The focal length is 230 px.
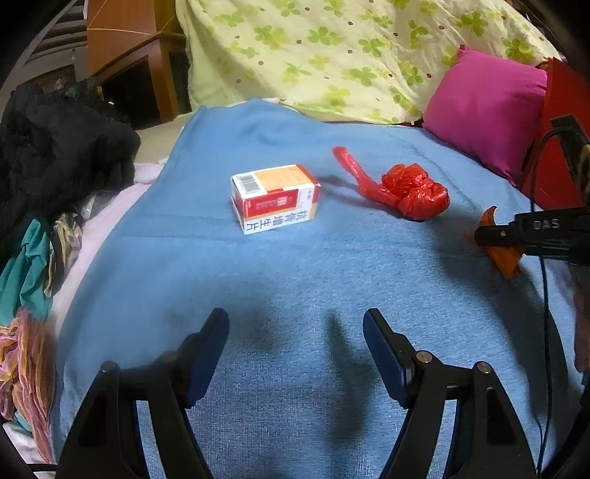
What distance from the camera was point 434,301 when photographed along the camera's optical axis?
0.15 metres

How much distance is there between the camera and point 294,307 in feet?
0.54

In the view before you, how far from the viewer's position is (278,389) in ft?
0.40

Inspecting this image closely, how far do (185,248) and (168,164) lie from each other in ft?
0.97

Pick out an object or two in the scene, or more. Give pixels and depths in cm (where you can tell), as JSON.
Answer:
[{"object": "wrapper", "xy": [503, 258]}, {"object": "knotted red plastic bag", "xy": [409, 191], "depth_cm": 20.4}, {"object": "red paper bag", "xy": [556, 140]}, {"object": "wooden cabinet", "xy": [129, 55]}, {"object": "magenta pillow", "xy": [483, 107]}, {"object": "green clover quilt", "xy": [332, 52]}]

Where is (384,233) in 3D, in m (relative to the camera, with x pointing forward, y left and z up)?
(0.214, -0.089, 0.019)

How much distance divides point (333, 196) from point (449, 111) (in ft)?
1.51

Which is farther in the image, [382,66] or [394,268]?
[382,66]

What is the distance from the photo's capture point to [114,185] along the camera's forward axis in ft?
1.25

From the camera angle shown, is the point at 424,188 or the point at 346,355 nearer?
the point at 346,355

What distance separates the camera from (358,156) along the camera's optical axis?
348 millimetres

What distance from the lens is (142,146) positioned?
1.574ft

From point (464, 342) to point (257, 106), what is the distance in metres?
0.58

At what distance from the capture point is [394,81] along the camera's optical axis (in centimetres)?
60.7

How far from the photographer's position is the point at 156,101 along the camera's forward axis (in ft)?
1.91

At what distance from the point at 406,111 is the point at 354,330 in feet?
2.69

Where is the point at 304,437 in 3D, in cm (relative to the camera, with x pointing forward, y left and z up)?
(9.9, -0.6, -10.7)

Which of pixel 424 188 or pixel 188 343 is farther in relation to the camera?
pixel 424 188
